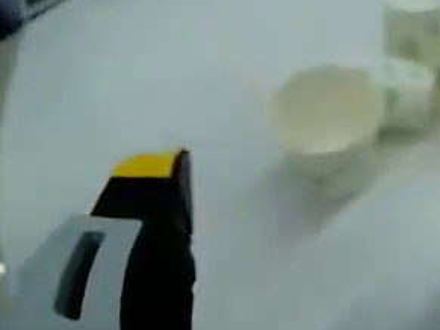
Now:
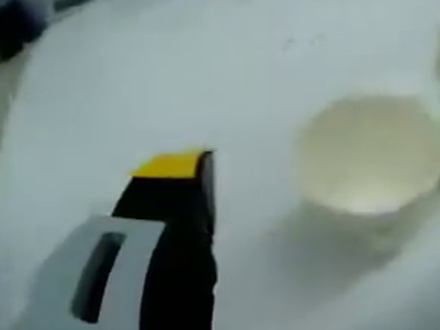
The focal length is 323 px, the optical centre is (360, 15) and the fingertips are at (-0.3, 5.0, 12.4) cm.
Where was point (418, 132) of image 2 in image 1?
[364, 94]
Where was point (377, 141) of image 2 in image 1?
[333, 102]
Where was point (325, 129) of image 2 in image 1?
[293, 94]
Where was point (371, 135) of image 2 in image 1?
[328, 98]
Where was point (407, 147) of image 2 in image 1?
[356, 106]
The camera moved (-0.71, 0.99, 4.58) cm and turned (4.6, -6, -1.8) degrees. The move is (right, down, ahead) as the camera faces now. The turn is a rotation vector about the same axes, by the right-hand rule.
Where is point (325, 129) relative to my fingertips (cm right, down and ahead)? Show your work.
Match in image 1: (293, 94)
Lens distortion: small
Without the rotation = (293, 94) rotated by (-4.6, 6, 1.8) degrees = (324, 119)
Parallax in y = 119 − 129 = -10 px
Pixels from centre = 119 − 15 = 104 px
Depth = (focal length × move down − pixels from centre × move ahead) ÷ parallax = (323 × 0.99 − 104 × 4.58) ÷ (-10) = (319.77 − 476.32) ÷ (-10) = -156.55 ÷ (-10) = 15.7 cm
Right of the camera ≈ -1.8 cm
Down from the camera ≈ 5.8 cm
From the fingertips = (right, down, depth) − fingertips = (-1.8, 5.8, 15.7) − (-0.3, 5.0, 12.4) = (-1.5, 0.8, 3.3) cm
Between the fingers? no
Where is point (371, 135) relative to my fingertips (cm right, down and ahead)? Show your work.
Match in image 1: (328, 98)
Lens distortion: too large to triangulate
Depth ≈ 15.2 cm
Right of the camera ≈ 0.5 cm
Down from the camera ≈ 5.9 cm
From the fingertips = (right, down, depth) − fingertips = (0.5, 5.9, 15.2) − (-0.3, 5.0, 12.4) = (0.8, 0.9, 2.8) cm
Between the fingers? no
